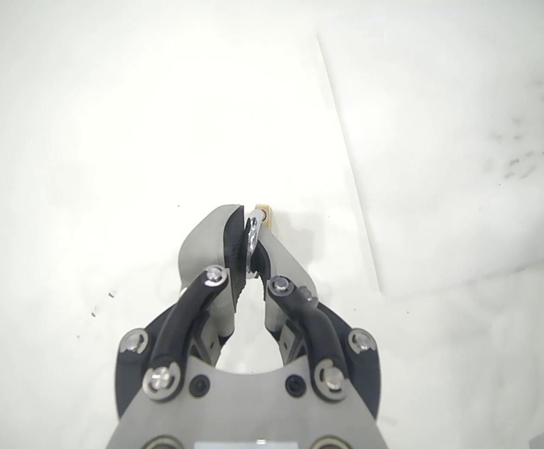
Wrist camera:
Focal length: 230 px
<question>Can you measure pixel column 129, row 324 to pixel column 408, row 253?
A: 218 millimeters
B: 105 millimeters
C: 454 millimeters
D: 51 millimeters</question>
<answer>A: 218 millimeters</answer>
<question>Tell me the distance between the camera and pixel column 129, row 324.
A: 762 millimeters
B: 167 millimeters
C: 357 millimeters</question>
<answer>B: 167 millimeters</answer>
<question>Tell me if pixel column 117, row 0 is beyond 90 millimeters from the camera.
A: No
B: Yes</question>
<answer>B: Yes</answer>
<question>Is pixel column 301, row 202 more than 400 millimeters from where the picture was taken?
A: No
B: Yes</question>
<answer>A: No</answer>
